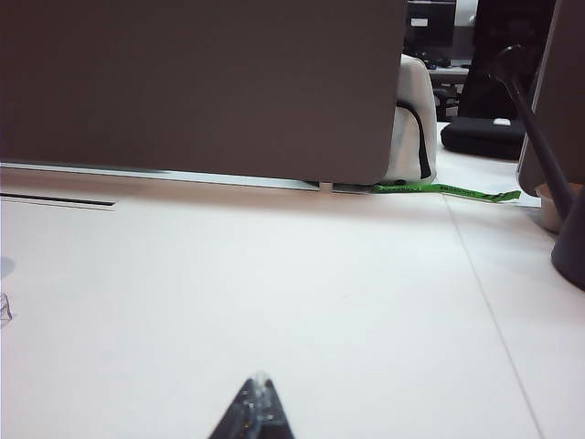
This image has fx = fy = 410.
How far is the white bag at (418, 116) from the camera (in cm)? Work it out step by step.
Actual size ≈ 19.4 cm
Edges: (407, 183), (426, 69)
Apparent size = √((426 - 407)² + (183 - 69)²) = 116 px
Distance = focal length × actual size / apparent size = 410 × 19.4 / 116 = 68.6 cm
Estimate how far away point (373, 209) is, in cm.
64.9
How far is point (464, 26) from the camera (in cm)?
350.6
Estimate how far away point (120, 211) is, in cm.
62.5
